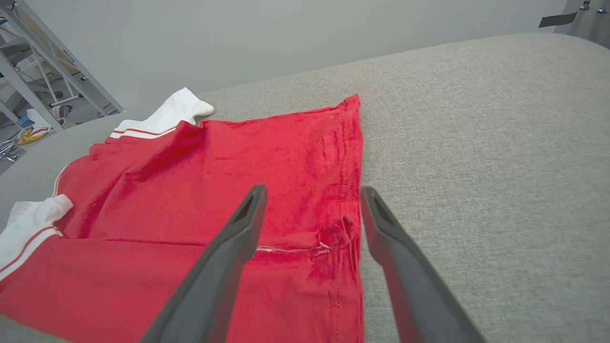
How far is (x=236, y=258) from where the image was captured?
7.2cm

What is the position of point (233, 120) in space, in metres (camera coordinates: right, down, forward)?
(-0.093, -0.064, 0.306)

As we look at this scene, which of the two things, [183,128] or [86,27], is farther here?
[86,27]

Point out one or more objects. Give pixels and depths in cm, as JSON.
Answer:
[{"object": "hem", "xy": [345, 167], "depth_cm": 19.2}]

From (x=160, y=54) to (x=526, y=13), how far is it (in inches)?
32.89

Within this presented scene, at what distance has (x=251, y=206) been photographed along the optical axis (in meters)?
0.090

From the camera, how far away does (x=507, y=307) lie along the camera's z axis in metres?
0.126

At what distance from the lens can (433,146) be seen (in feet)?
0.673

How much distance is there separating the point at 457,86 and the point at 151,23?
2.129ft

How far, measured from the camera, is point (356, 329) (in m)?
0.129

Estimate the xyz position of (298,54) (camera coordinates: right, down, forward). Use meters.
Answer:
(-0.015, -0.277, 0.560)

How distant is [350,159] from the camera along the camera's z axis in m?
0.195

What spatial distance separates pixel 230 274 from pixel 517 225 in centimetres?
18.3

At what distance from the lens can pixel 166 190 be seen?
24.6 centimetres

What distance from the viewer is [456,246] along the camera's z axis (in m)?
0.151

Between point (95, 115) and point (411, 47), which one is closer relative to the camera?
point (411, 47)

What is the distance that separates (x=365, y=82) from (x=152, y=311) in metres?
0.316

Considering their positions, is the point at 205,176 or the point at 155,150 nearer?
the point at 205,176
